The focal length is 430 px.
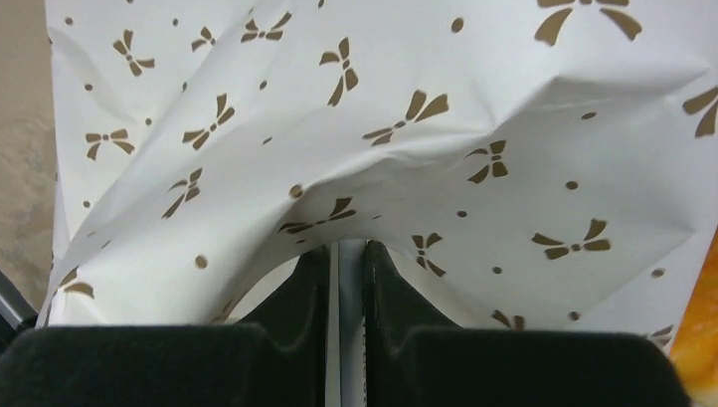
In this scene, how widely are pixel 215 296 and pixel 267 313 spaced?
2.1 centimetres

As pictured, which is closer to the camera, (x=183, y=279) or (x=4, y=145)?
(x=183, y=279)

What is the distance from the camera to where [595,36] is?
0.267 feet

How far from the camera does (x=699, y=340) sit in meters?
0.171

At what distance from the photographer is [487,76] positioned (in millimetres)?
87

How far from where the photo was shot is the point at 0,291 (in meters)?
0.283

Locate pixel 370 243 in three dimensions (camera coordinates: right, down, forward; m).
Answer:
(0.003, 0.012, 0.126)

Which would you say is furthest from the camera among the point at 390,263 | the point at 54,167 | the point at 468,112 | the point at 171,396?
the point at 54,167

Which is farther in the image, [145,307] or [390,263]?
[390,263]

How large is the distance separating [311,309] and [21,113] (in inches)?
11.24

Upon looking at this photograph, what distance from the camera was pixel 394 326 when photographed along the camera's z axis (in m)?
0.076

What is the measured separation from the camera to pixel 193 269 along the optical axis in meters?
0.096

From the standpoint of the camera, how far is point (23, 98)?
0.870 ft

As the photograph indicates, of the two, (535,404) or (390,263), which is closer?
(535,404)

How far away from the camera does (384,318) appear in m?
0.080

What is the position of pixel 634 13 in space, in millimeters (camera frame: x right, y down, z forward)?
(53, -37, 82)

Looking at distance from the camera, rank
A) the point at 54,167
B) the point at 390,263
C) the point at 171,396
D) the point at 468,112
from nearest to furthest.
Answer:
1. the point at 171,396
2. the point at 468,112
3. the point at 390,263
4. the point at 54,167

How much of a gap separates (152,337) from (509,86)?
7.7 cm

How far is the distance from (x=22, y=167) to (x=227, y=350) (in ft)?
1.041

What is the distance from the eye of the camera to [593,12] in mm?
82

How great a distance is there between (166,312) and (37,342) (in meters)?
0.067

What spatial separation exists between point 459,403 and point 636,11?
3.40 inches

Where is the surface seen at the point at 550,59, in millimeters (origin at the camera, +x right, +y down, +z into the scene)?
(36, -27, 82)
